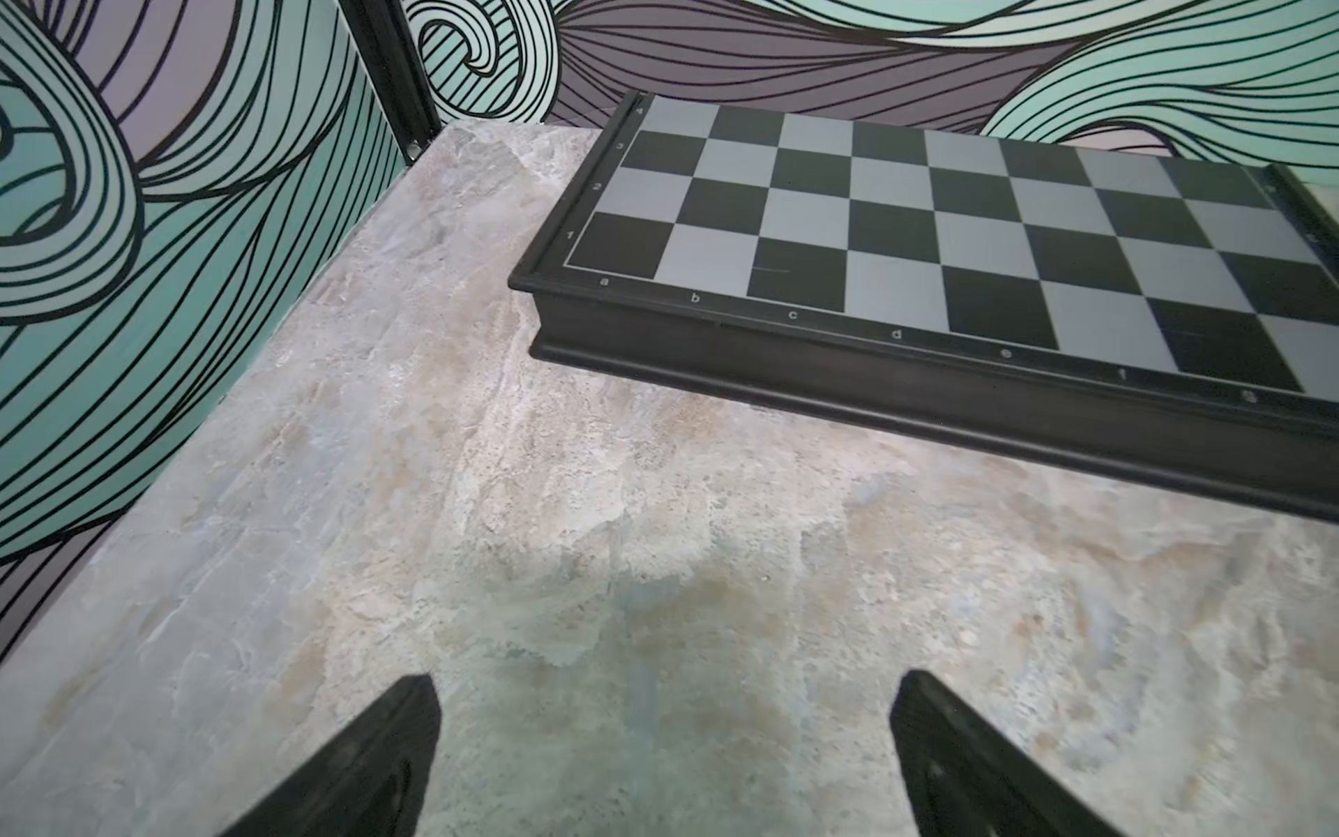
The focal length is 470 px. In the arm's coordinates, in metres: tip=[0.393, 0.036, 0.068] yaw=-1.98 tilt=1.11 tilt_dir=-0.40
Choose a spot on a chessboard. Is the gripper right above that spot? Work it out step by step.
Chessboard: at (1137, 274)
Going straight down, the gripper lands at: (667, 729)
Offset right in the image ≈ 0.202 m
Offset up in the image ≈ 0.150 m
Image right, in the arm's axes = (cos(yaw), sin(yaw)) = (cos(-1.98), sin(-1.98)) = (-0.398, -0.917)
Image up, in the arm's axes = (-sin(yaw), cos(yaw)) = (0.917, -0.398)
Move = offset right * image right + offset up * image up = 0.202 * (-0.398, -0.917) + 0.150 * (0.917, -0.398) = (0.057, -0.245) m
New position = tip + move = (0.393, 0.036) + (0.057, -0.245) = (0.450, -0.209) m
Distance to move = sqrt(0.057^2 + (-0.245)^2) = 0.252 m
Lined up (within 0.02 m)? 0.252 >= 0.02, so no
